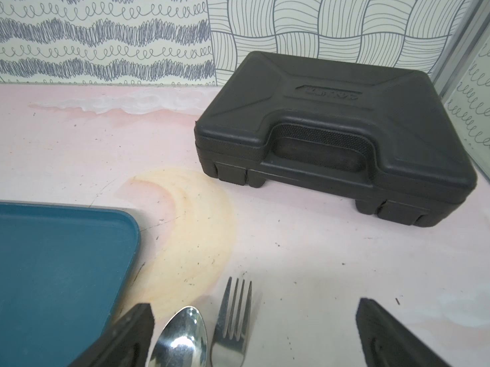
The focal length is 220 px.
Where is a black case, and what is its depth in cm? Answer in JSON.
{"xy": [334, 129], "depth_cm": 20.9}
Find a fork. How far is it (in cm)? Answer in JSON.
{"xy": [232, 322], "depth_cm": 15.6}
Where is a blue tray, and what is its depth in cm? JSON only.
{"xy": [40, 267], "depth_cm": 18.2}
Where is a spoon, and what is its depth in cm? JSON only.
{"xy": [177, 345], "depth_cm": 13.5}
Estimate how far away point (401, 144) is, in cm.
18.8
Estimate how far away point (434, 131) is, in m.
0.200
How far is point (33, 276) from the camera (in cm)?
17.7
